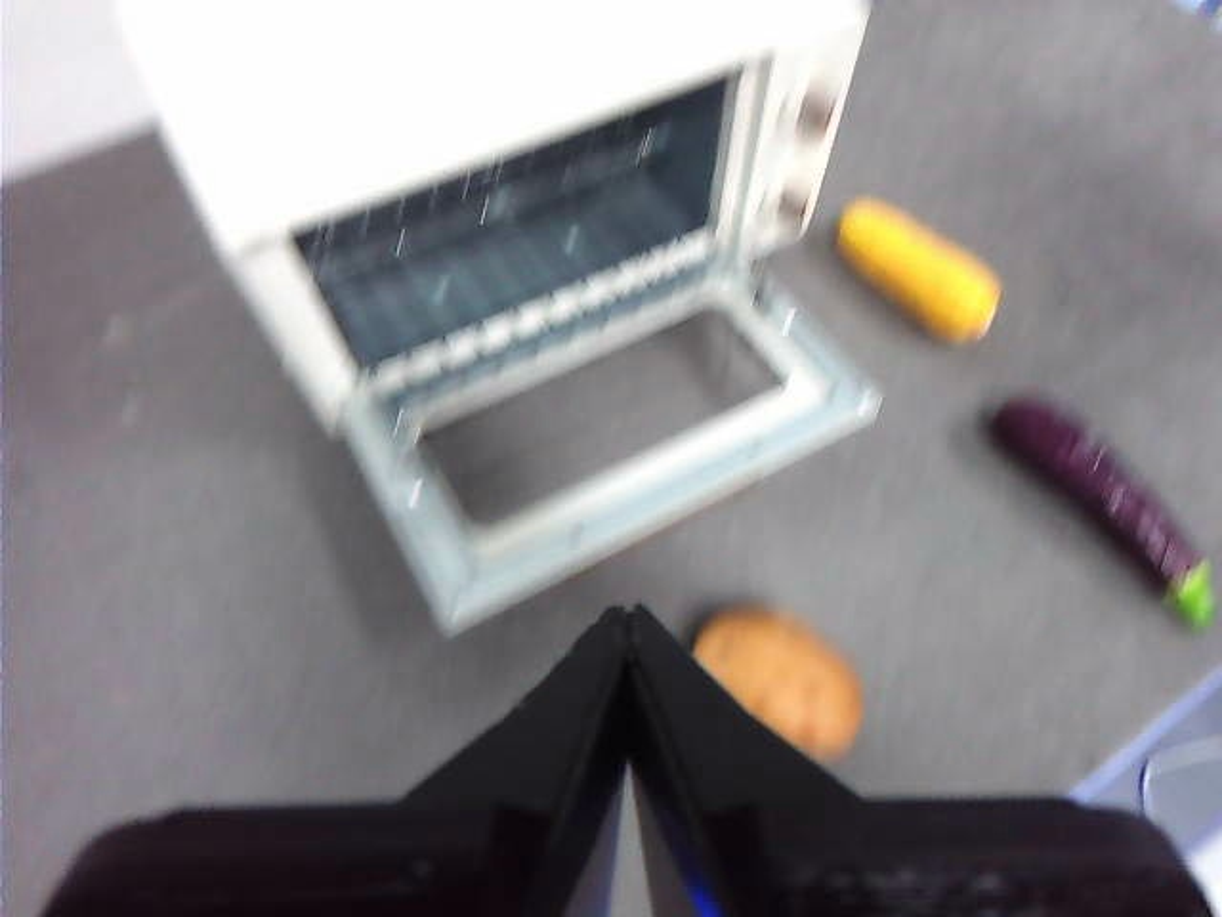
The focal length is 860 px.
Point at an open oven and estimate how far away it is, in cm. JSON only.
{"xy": [480, 115], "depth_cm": 42.5}
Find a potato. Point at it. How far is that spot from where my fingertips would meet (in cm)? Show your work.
Where the fingertips would meet: pixel (632, 667), depth ≈ 12.3 cm
Potato: pixel (781, 677), depth ≈ 45.5 cm
Ahead = object depth - fingertip depth = 45.5 - 12.3 = 33.2 cm
Right of the fingertips ≈ 8.1 cm
Down from the fingertips ≈ 8.4 cm
Distance = sqrt(ahead^2 + right^2 + down^2) = sqrt(33.2^2 + 8.1^2 + 8.4^2) = 35.2 cm
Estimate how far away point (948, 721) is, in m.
0.49
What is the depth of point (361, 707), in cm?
49.3
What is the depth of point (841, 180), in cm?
68.8
